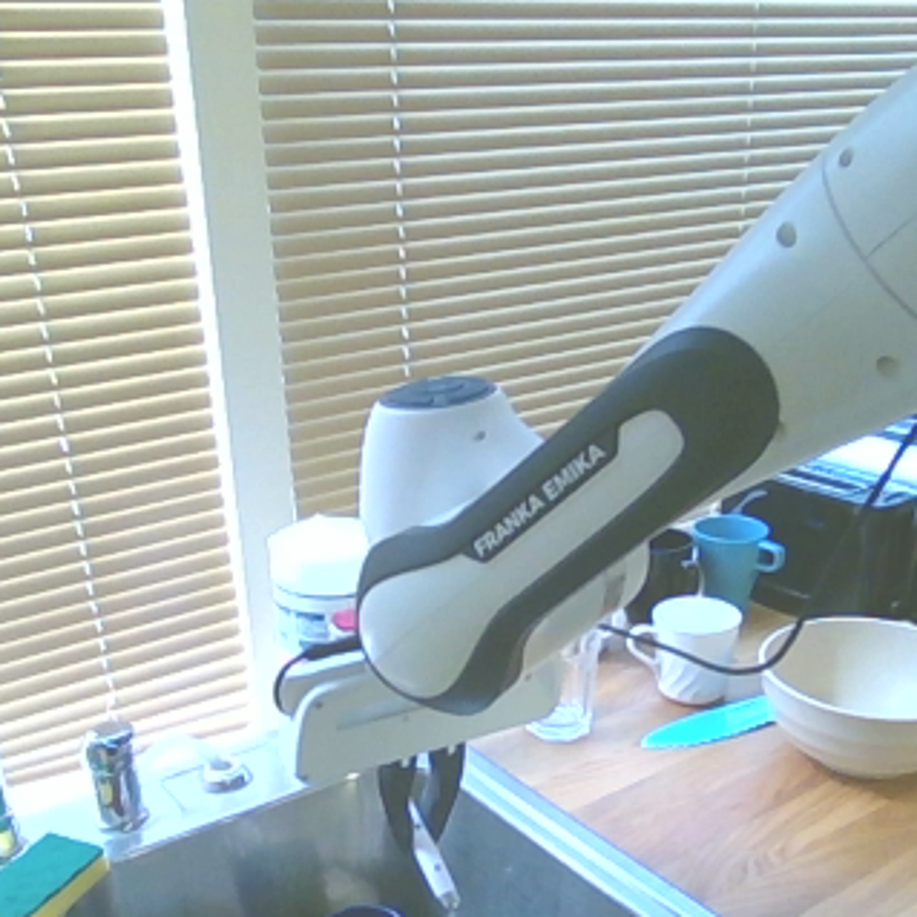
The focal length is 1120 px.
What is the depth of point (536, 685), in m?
0.77
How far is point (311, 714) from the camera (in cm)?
70.2
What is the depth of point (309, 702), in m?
0.70
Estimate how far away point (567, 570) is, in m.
0.49
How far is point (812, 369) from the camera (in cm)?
42.1
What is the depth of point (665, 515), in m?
0.46
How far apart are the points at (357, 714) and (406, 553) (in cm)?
20.3
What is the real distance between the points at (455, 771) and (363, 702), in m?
0.11
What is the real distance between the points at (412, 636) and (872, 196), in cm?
26.8
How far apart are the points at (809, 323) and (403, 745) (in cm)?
40.9
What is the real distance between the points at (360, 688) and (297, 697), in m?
0.04
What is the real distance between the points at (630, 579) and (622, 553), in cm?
13.7
